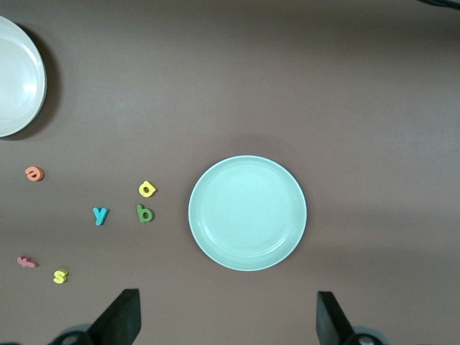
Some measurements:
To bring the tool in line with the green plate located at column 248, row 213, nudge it right.
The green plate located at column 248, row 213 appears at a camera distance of 52.7 centimetres.
